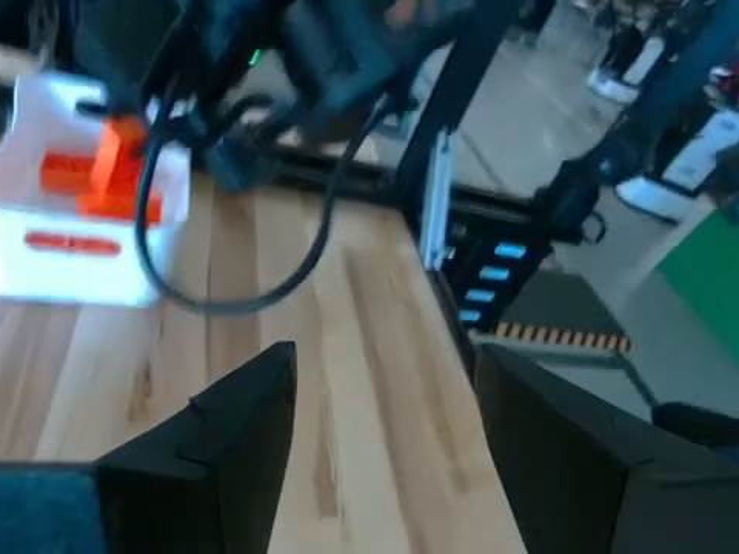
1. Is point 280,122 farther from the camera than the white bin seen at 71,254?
nope
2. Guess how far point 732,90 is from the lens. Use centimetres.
353.4 centimetres from the camera.
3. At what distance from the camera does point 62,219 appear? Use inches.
12.0 inches from the camera.
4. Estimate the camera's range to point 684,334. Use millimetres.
The depth is 2598 millimetres.
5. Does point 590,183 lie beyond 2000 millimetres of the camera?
nope
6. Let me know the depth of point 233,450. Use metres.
Somewhere near 0.061 metres.
